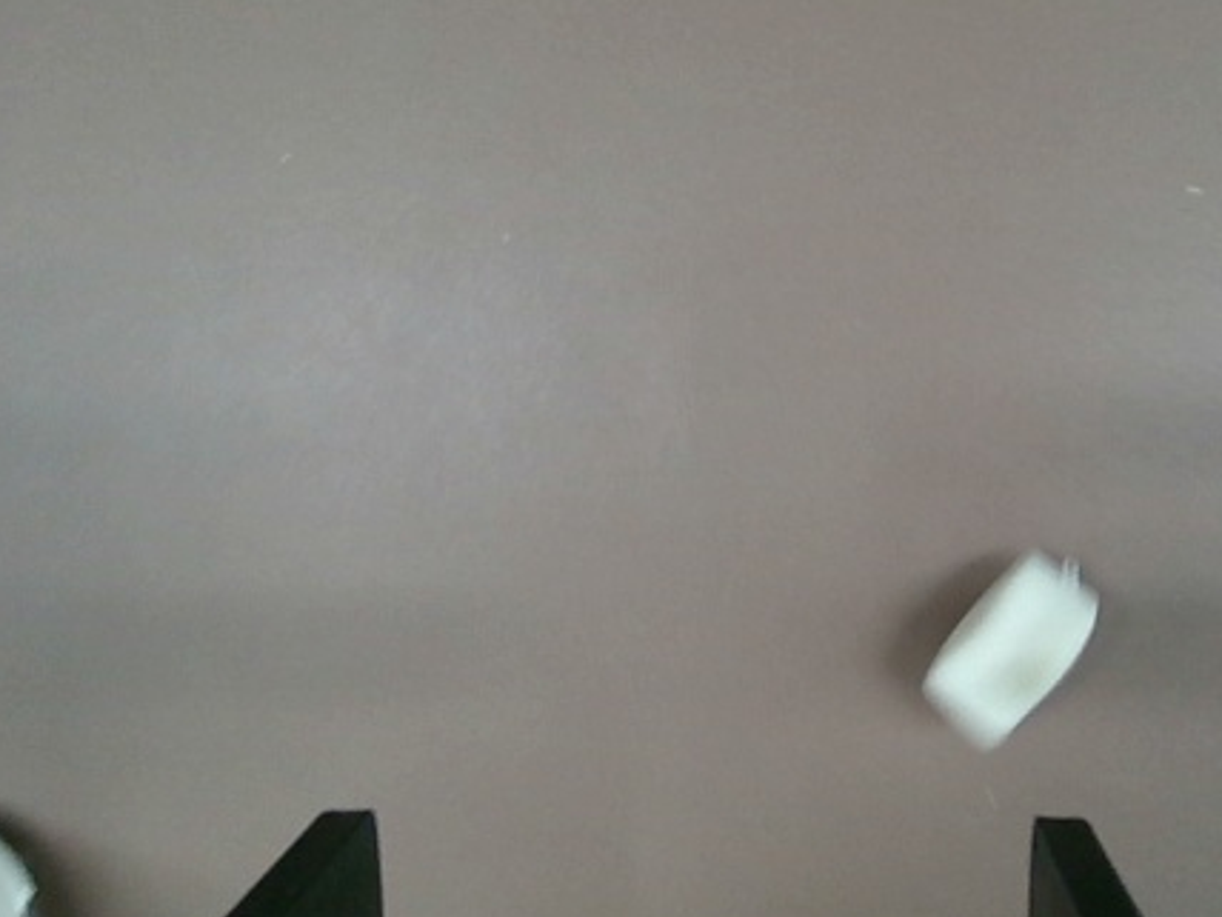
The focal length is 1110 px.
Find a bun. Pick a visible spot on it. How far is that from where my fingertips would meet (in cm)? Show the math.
Where the fingertips would meet: at (704, 882), depth ≈ 16.4 cm
Bun: at (1015, 649), depth ≈ 41.8 cm
Forward = object depth - fingertip depth = 41.8 - 16.4 = 25.4 cm
Right of the fingertips ≈ 10.1 cm
Down from the fingertips ≈ 0.8 cm
Distance = sqrt(forward^2 + right^2 + down^2) = sqrt(25.4^2 + 10.1^2 + 0.8^2) = 27.3 cm
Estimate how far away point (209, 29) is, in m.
0.417
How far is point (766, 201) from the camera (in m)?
0.417
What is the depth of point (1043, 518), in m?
0.423
